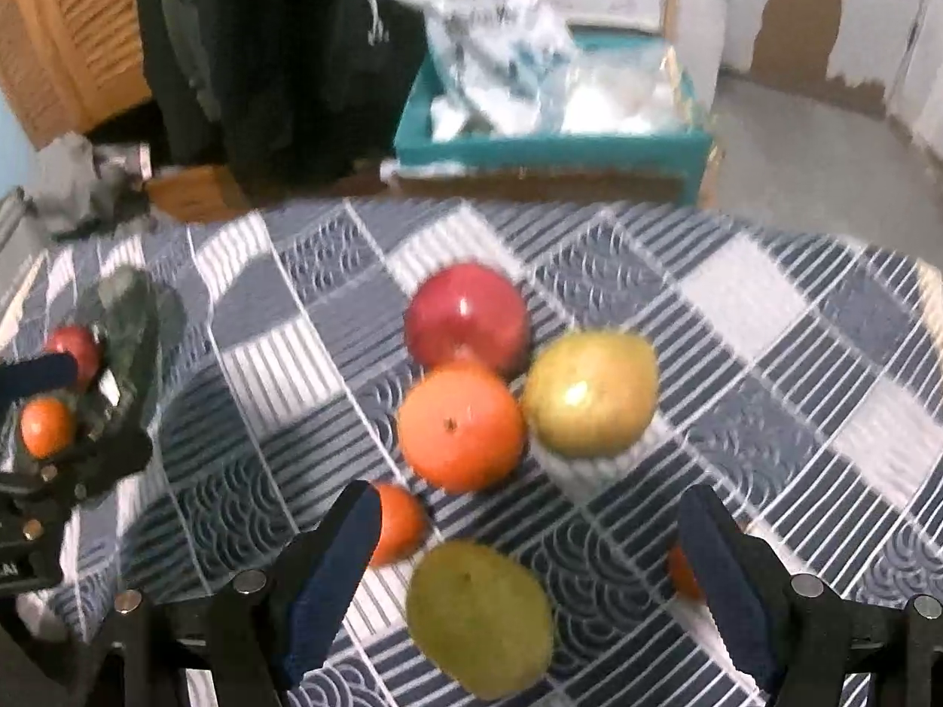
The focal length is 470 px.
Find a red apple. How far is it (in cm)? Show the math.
Position in the image: (466, 312)
Edge pixels: (407, 309), (530, 325)
Size in the image = √((530 - 407)² + (325 - 309)²) = 124 px
Physical size ≈ 6.8 cm
Distance = focal length · physical size / size in the image = 470 · 6.8 / 124 = 25.8 cm
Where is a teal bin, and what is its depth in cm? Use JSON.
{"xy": [680, 152], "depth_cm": 44.1}
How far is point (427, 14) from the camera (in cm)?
40.0
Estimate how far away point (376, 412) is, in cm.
28.0
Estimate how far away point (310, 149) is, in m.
0.707
